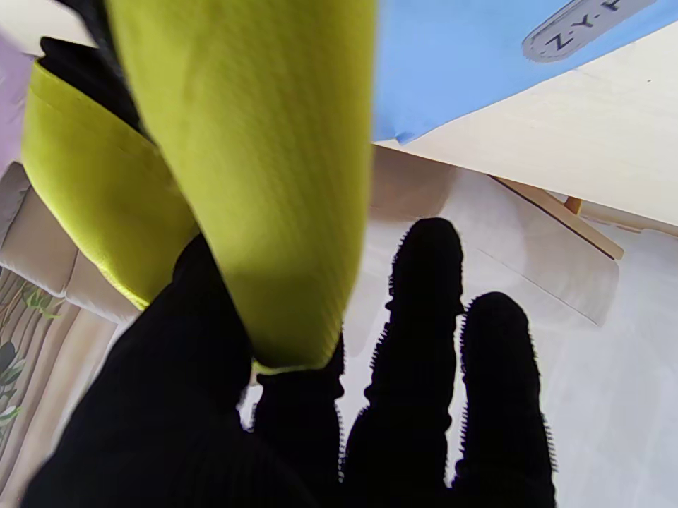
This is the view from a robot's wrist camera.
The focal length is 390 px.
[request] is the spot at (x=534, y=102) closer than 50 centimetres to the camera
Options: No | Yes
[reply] Yes
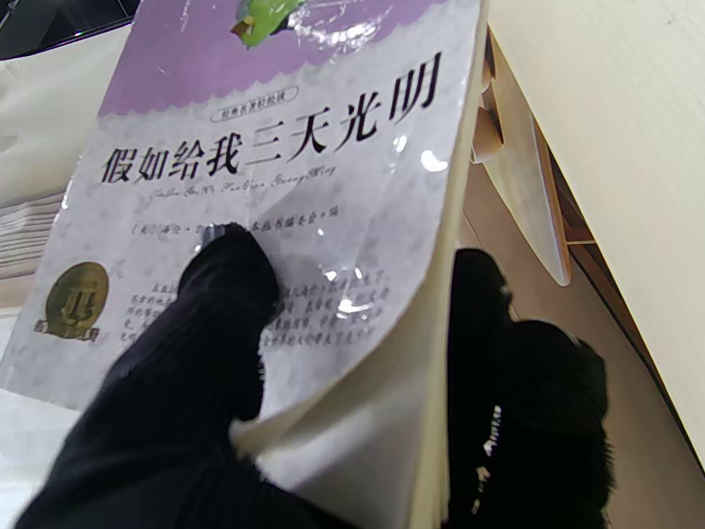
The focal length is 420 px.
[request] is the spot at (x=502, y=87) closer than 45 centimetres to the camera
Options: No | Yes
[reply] No
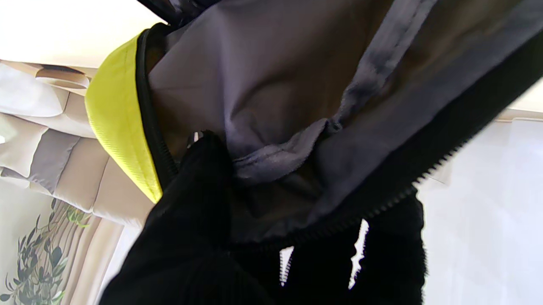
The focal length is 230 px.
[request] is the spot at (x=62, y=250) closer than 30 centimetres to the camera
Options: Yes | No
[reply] No
